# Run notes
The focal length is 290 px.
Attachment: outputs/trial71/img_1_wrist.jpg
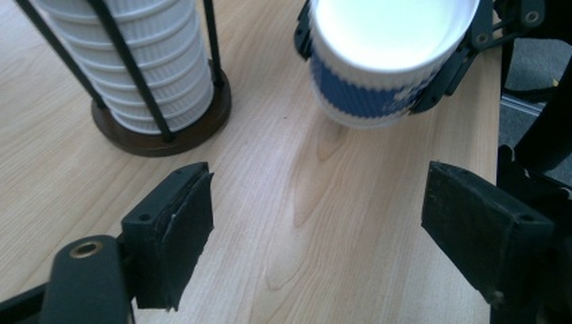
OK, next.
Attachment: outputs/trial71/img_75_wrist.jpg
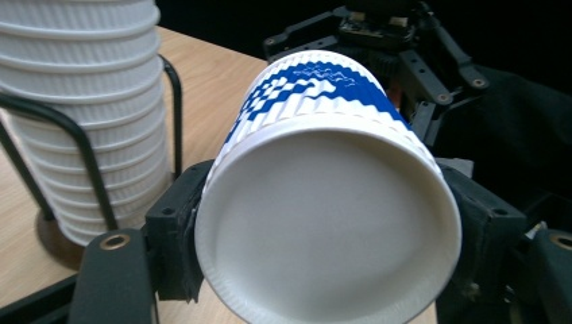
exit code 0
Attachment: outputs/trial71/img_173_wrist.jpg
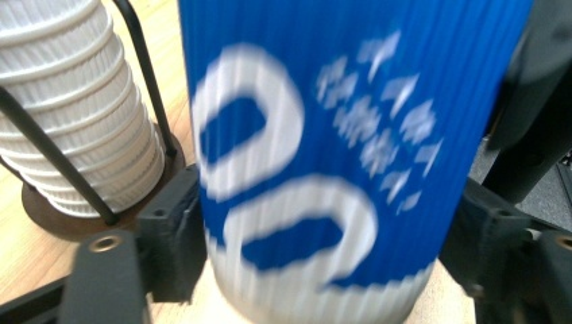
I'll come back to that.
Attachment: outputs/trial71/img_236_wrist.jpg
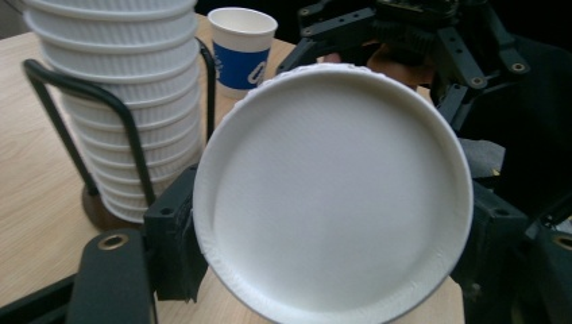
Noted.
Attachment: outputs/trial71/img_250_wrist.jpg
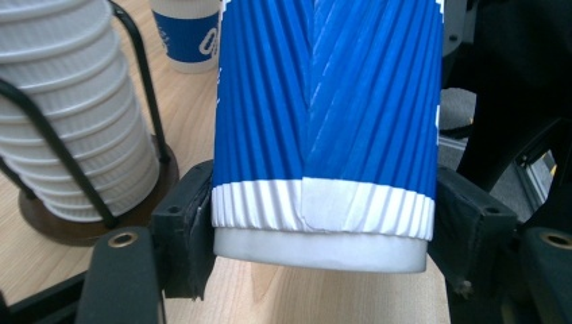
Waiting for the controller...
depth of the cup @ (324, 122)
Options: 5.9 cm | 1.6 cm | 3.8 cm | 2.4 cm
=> 5.9 cm
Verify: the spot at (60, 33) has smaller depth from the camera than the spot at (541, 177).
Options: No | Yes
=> Yes
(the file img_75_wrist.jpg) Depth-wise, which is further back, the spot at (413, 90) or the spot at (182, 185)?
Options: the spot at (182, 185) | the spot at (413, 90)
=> the spot at (413, 90)
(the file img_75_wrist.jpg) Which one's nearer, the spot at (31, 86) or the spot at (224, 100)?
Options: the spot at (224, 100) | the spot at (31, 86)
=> the spot at (31, 86)
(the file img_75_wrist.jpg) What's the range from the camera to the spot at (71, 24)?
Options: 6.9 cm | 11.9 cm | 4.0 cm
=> 11.9 cm
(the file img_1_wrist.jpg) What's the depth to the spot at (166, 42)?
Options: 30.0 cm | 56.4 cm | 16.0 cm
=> 16.0 cm
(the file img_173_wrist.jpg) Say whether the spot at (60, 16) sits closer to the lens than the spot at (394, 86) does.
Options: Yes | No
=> No
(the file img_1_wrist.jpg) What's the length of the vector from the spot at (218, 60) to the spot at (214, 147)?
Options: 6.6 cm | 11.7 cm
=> 6.6 cm
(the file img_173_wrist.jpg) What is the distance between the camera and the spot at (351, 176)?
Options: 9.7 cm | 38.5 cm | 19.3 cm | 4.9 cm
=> 4.9 cm
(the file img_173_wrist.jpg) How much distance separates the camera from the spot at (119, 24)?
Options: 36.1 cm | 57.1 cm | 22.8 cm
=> 36.1 cm
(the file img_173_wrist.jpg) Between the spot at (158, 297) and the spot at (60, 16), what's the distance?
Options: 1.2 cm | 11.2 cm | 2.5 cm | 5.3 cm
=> 11.2 cm
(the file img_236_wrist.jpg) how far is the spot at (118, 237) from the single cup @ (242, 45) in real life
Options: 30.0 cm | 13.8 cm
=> 30.0 cm
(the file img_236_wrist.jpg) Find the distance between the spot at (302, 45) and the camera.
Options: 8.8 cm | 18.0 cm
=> 18.0 cm
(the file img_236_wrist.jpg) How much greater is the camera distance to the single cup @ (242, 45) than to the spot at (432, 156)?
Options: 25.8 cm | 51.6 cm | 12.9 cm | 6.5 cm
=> 25.8 cm
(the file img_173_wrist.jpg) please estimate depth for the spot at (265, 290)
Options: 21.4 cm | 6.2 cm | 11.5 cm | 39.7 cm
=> 6.2 cm
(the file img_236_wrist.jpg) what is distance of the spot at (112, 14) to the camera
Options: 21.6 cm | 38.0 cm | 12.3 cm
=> 12.3 cm
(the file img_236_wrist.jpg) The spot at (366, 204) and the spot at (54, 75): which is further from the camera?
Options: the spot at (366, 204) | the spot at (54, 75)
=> the spot at (54, 75)
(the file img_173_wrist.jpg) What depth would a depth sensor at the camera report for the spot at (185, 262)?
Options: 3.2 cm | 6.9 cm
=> 6.9 cm
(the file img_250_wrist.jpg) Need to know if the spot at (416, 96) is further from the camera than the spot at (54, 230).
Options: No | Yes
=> No
